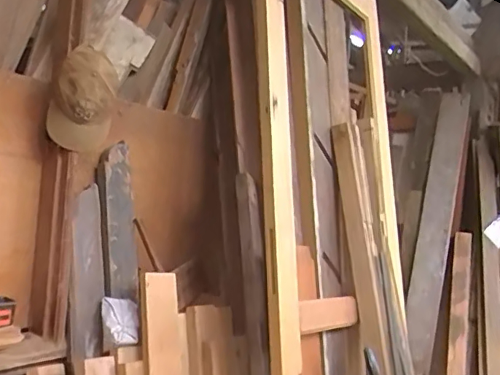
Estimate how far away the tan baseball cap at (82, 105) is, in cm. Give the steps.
Opposite edges: (94, 48), (69, 150)
Actual size ≈ 26.6 cm
Size in pixels = √((94 − 69)² + (150 − 48)²) = 105 px
Focal length ≈ 500 px
Depth = focal length × actual size / size in pixels = 500 × 26.6 / 105 = 126.7 cm
